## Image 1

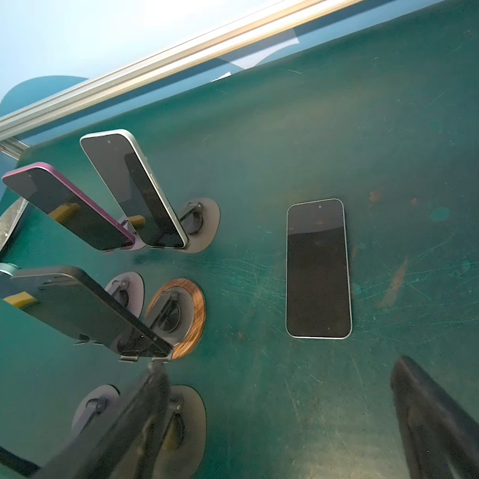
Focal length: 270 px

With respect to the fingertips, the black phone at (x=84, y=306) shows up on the left side of the frame.
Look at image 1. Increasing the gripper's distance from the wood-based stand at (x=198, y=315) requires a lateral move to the right.
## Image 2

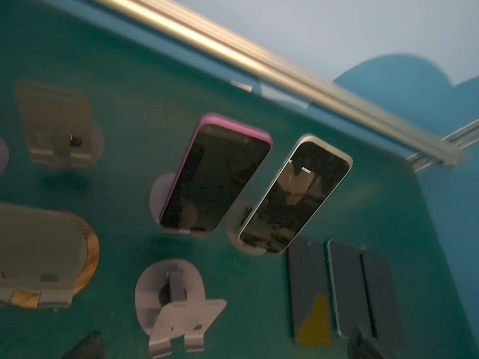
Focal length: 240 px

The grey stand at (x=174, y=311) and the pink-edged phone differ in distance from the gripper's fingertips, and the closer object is the grey stand.
